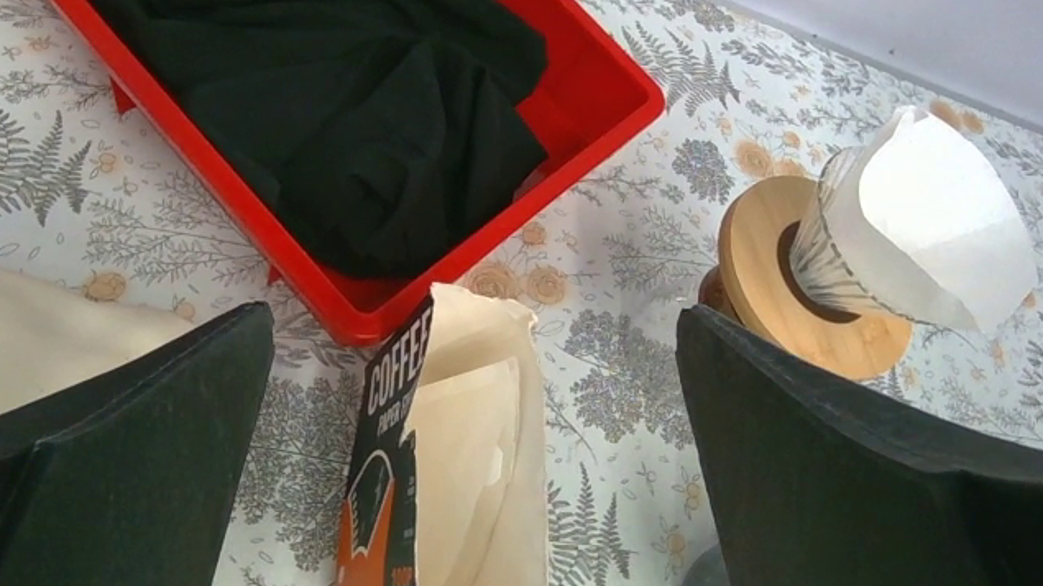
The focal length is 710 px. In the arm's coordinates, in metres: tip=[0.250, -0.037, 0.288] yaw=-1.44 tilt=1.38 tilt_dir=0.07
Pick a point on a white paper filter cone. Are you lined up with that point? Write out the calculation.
White paper filter cone: pixel (910, 247)
Spot straight below the gripper: (323, 496)
Gap right in the image ≈ 0.208 m
Gap up in the image ≈ 0.079 m
Image right, in the arm's axes = (cos(yaw), sin(yaw)) = (cos(-1.44), sin(-1.44)) = (0.130, -0.991)
Image up, in the arm's axes = (-sin(yaw), cos(yaw)) = (0.991, 0.130)
Move = gap right × image right + gap up × image up = 0.208 × (0.130, -0.991) + 0.079 × (0.991, 0.130) = (0.105, -0.196) m
Goal = tip + move = (0.250, -0.037) + (0.105, -0.196) = (0.355, -0.233) m
Distance to move = √(0.105² + (-0.196)²) = 0.222 m
Lined up (within 0.02 m)? 0.222 ≥ 0.02, so no
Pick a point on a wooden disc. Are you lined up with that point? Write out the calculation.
Wooden disc: pixel (853, 345)
Spot straight below the gripper: (323, 496)
Gap right in the image ≈ 0.250 m
Gap up in the image ≈ 0.067 m
Image right, in the arm's axes = (cos(yaw), sin(yaw)) = (cos(-1.44), sin(-1.44)) = (0.130, -0.991)
Image up, in the arm's axes = (-sin(yaw), cos(yaw)) = (0.991, 0.130)
Move = gap right × image right + gap up × image up = 0.250 × (0.130, -0.991) + 0.067 × (0.991, 0.130) = (0.099, -0.239) m
Goal = tip + move = (0.250, -0.037) + (0.099, -0.239) = (0.349, -0.276) m
Distance to move = √(0.099² + (-0.239)²) = 0.259 m
Lined up (within 0.02 m)? 0.259 ≥ 0.02, so no
